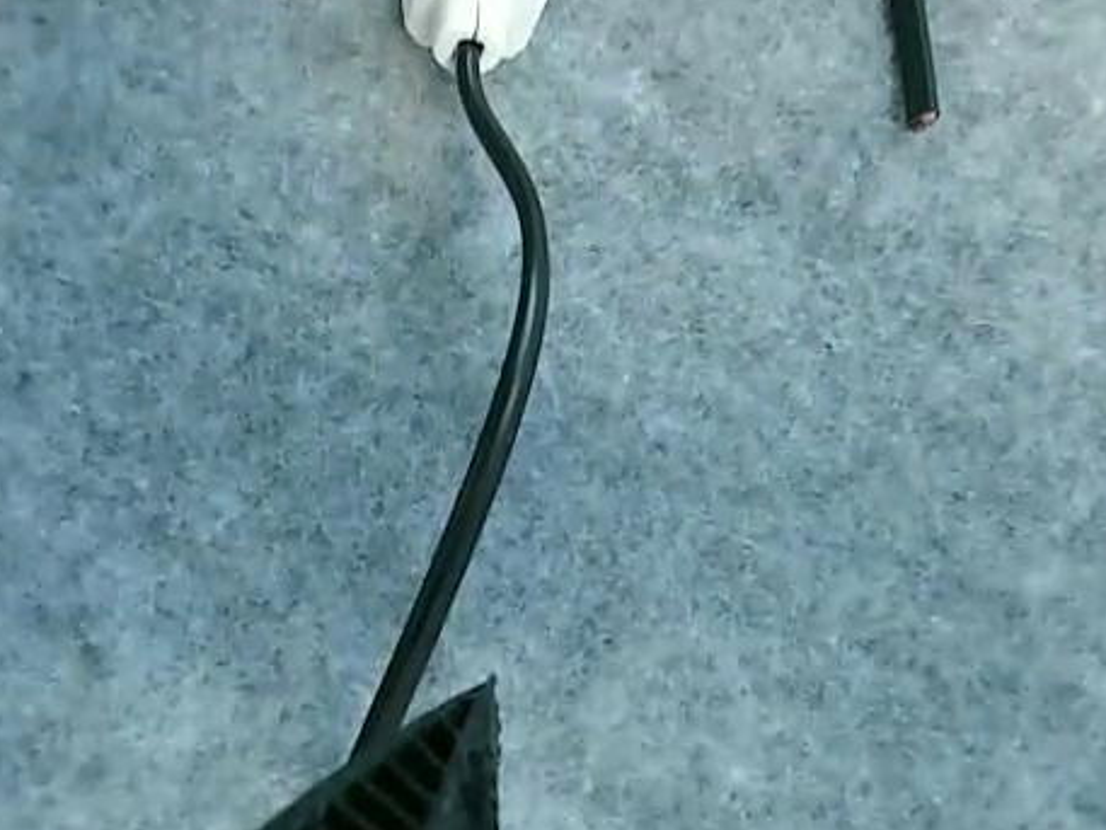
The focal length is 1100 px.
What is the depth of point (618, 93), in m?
0.247
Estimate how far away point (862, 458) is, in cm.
23.3
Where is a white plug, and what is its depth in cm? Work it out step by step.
Pixel: (444, 25)
Edge pixels: (407, 30), (533, 30)
Size in the image = 533 − 407 = 126 px
Real size ≈ 2.7 cm
Depth = focal length × real size ÷ size in the image = 1100 × 2.7 ÷ 126 = 23.6 cm
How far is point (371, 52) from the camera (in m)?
0.238
